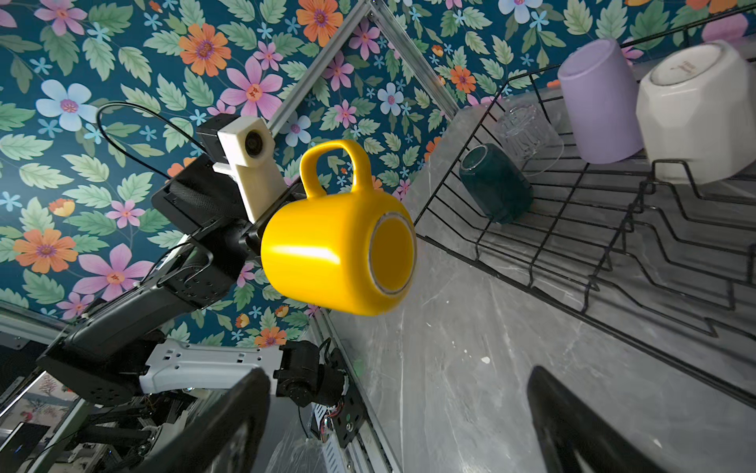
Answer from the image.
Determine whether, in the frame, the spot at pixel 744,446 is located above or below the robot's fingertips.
below
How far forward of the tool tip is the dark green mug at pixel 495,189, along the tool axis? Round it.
13 inches
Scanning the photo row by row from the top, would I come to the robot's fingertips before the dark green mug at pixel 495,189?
no
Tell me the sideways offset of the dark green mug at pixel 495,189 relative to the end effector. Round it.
6 inches to the right
